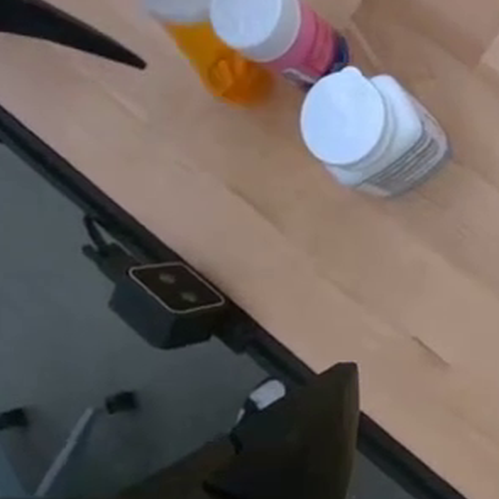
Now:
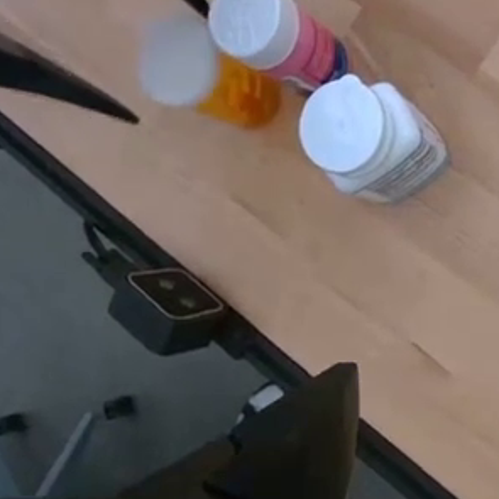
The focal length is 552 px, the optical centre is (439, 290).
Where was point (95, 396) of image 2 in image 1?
[96, 391]
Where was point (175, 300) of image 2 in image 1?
[176, 294]
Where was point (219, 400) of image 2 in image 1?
[219, 394]
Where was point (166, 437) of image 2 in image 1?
[167, 432]
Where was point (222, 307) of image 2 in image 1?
[223, 301]
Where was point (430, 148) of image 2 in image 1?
[431, 141]
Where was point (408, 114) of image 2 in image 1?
[409, 107]
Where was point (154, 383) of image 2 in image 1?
[155, 378]
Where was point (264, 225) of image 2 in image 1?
[265, 219]
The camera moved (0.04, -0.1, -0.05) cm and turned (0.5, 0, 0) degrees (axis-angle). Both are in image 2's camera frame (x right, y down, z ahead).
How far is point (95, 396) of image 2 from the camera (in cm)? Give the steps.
Match in image 1: (96, 391)
Lens distortion: small
Without the rotation = (96, 391) rotated by (-0.5, 0, 0) degrees = (95, 396)
Parallax in x = 95 - 95 = 0 px, too small to triangulate
Depth ~ 141.7 cm
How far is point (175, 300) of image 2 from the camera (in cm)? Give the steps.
Match in image 1: (176, 294)
Lens distortion: small
Without the rotation = (176, 294) rotated by (-0.5, 0, 0) degrees = (176, 299)
Parallax in x = 176 - 175 = 1 px, too small to triangulate
Depth ~ 31.6 cm
